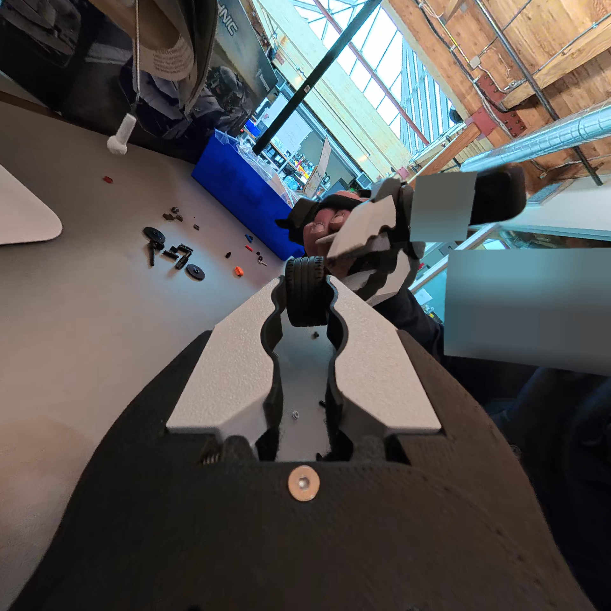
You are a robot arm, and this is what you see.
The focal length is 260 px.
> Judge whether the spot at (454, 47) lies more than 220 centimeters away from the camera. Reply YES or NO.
YES.
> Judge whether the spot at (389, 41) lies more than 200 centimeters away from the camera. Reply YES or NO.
YES.
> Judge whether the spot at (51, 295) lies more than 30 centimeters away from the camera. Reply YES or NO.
NO.
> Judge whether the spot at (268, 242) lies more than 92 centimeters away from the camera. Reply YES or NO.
NO.
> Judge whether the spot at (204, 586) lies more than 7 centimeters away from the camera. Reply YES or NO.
NO.
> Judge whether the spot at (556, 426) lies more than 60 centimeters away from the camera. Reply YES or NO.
NO.
